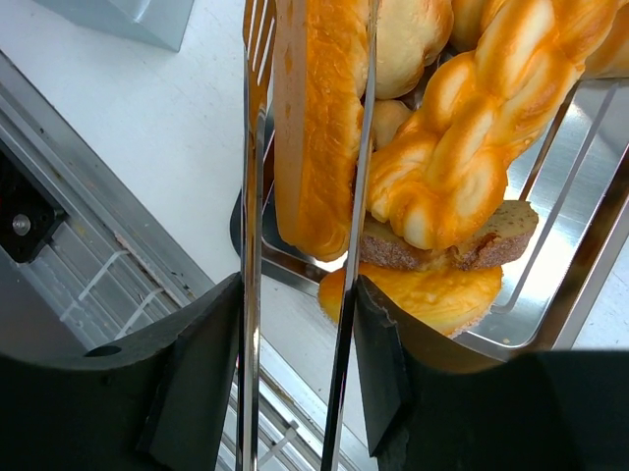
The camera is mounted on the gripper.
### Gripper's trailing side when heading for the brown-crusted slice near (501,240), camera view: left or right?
Left.

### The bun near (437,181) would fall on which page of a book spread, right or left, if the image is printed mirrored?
Left.

